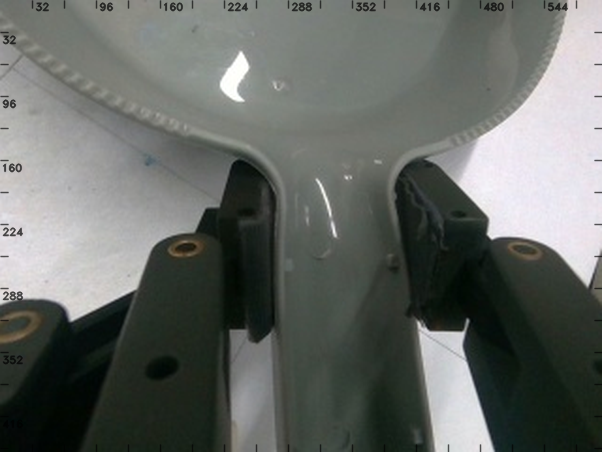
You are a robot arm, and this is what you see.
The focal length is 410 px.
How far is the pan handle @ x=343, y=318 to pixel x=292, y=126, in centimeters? 5.9 cm
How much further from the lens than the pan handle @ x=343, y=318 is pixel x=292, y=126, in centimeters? 3.2 cm
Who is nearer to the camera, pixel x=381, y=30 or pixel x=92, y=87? Pixel x=92, y=87
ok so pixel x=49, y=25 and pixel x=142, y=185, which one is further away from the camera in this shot Pixel x=142, y=185
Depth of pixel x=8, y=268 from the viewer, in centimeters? 10.3 cm
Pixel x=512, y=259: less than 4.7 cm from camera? No
